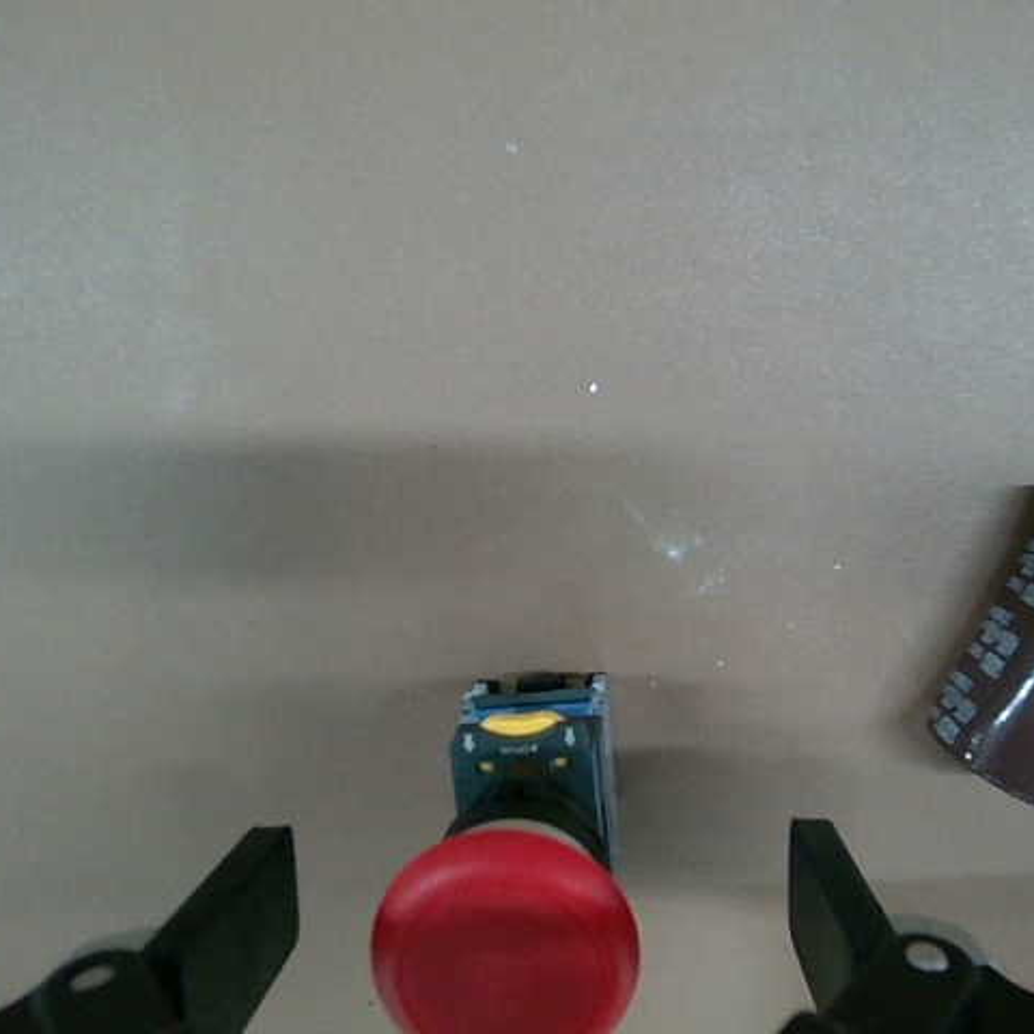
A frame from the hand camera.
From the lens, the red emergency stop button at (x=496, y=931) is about 11.4 centimetres away.
